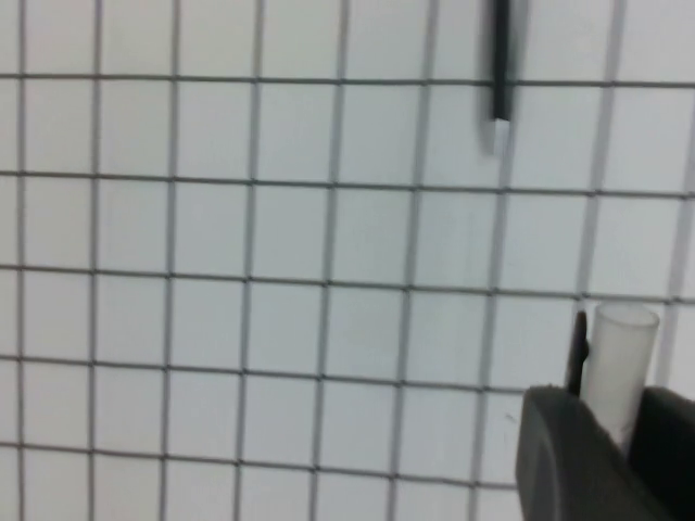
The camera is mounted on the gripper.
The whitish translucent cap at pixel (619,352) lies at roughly 11.1 cm from the camera.
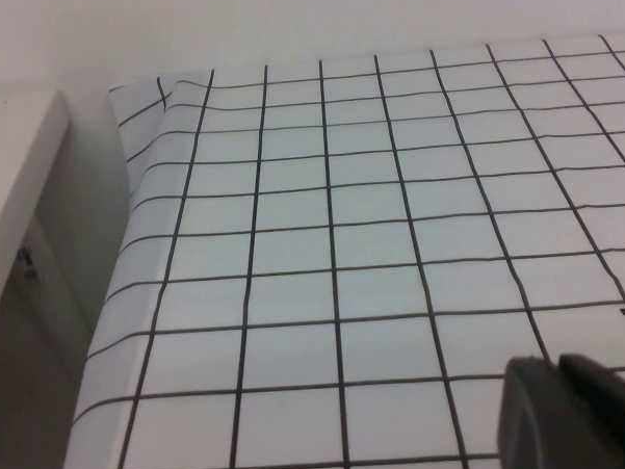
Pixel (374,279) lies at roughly 35.9 cm from the camera.
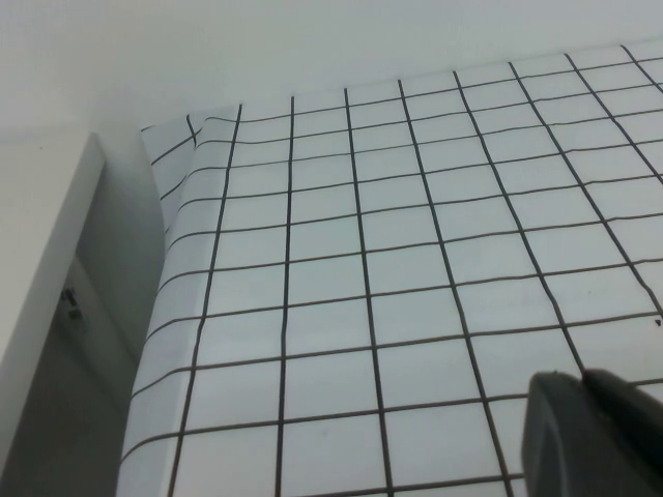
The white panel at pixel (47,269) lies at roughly 44.5 cm from the camera.
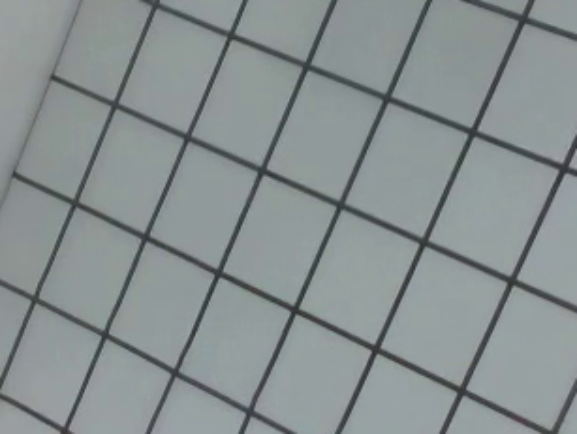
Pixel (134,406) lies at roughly 50.9 cm from the camera.
